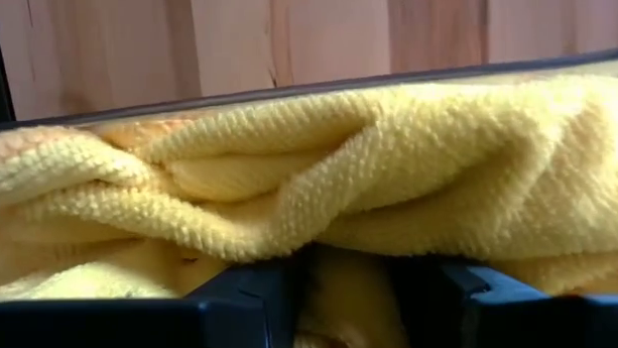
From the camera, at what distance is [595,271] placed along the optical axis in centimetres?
7.3

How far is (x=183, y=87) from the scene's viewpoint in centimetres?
13.6

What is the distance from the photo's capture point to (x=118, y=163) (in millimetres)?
78

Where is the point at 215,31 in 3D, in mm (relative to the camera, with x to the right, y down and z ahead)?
(-38, -57, 132)

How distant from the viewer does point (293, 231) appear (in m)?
0.07

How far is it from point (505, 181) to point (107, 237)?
0.09 m

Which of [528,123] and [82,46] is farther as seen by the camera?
[82,46]

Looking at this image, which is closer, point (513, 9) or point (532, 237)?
point (532, 237)

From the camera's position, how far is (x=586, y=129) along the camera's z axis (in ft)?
0.22

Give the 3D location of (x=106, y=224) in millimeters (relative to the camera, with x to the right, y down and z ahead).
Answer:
(-49, 12, 81)

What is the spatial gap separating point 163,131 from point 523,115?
8.1cm

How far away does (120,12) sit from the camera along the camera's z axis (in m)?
0.13

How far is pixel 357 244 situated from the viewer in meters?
0.08

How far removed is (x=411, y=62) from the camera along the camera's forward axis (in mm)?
132

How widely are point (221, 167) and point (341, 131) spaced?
3.0 centimetres

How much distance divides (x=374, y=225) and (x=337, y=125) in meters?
0.02

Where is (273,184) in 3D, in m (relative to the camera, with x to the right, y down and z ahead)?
(-0.008, 0.002, 0.077)

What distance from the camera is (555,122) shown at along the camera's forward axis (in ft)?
0.22

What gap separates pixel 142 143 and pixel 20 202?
0.03 m

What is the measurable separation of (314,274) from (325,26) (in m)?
0.10
